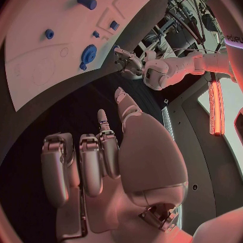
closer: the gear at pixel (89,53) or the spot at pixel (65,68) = the spot at pixel (65,68)
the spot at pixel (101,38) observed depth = 22.3 centimeters
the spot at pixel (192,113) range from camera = 157.9 centimeters
